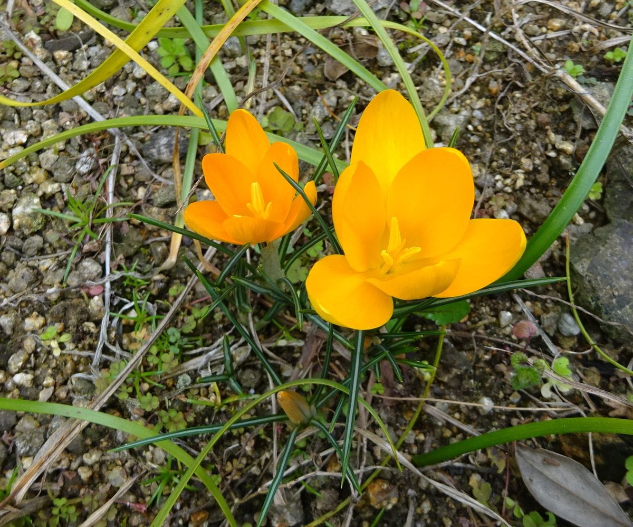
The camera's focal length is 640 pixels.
In camera coordinates, point (156, 370) has a depth of 220 millimetres.
Along the camera's viewing axis, the green grass blade near (470, 295) is 176 millimetres out.
In camera coordinates, the orange crocus flower near (404, 225) has a depth of 173 millimetres.
From the viewpoint of this photo, the flower center near (395, 250) is 162 millimetres away.
Between point (529, 165) and the crocus petal near (432, 200), the lens is nearest to the crocus petal near (432, 200).
The camera is separated from point (42, 446) by 209 millimetres.
The camera is separated from point (36, 162) by 246 millimetres.
